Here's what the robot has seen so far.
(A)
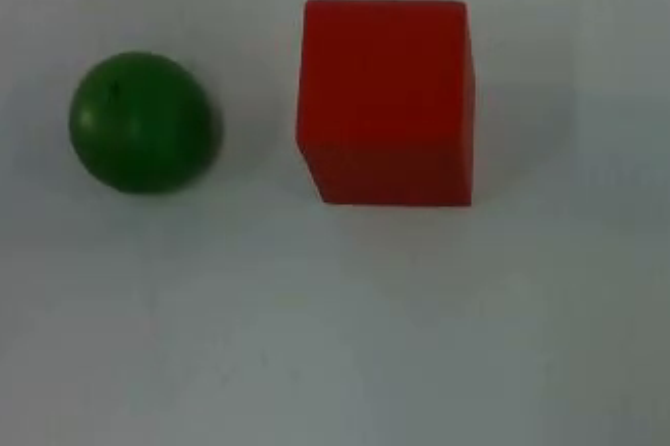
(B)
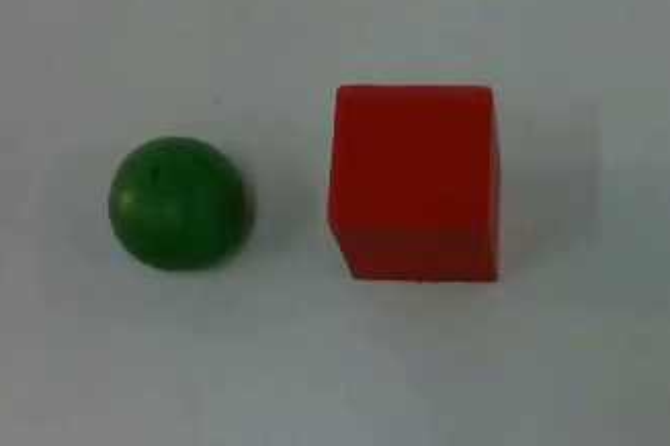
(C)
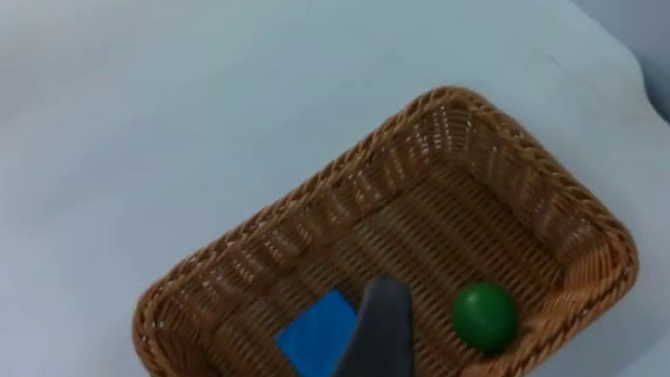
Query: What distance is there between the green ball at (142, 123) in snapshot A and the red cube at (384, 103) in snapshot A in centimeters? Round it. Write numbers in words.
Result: eight centimetres
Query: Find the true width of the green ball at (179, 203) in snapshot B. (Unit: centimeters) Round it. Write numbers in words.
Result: four centimetres
